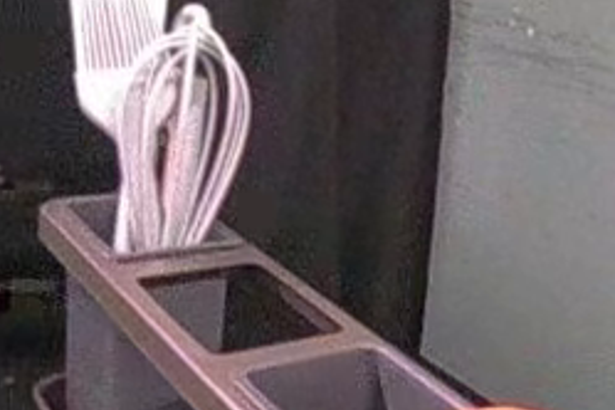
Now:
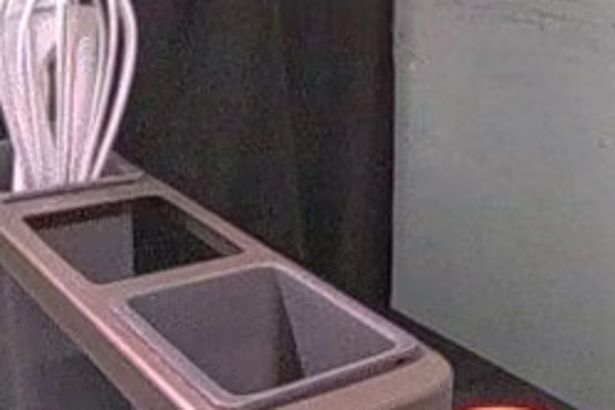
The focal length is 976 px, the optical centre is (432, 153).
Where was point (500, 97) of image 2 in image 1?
[544, 161]
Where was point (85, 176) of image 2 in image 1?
[189, 240]
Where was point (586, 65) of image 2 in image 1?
out of view
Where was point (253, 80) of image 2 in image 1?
[304, 124]
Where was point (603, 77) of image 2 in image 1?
out of view
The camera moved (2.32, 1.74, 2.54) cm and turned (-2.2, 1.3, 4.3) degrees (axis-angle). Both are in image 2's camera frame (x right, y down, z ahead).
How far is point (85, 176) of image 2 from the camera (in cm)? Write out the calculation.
In image 1: (189, 240)
Lens distortion: small
Without the rotation = (189, 240) rotated by (2.2, -1.3, -4.3) degrees = (172, 222)
Disparity in x = 172 - 85 = 87 px
Pixels from centre = 172 - 432 = -260 px
Depth = (focal length · move right - pixels from centre · move ahead) / disparity = (976 · 2.32 - (-260) · 2.54) / 87 = (2264.32 - (-660.4)) / 87 = 2924.72 / 87 = 33.6 cm
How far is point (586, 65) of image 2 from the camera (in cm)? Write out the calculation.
In image 1: out of view, so can't triangulate
Depth ≈ 84.0 cm
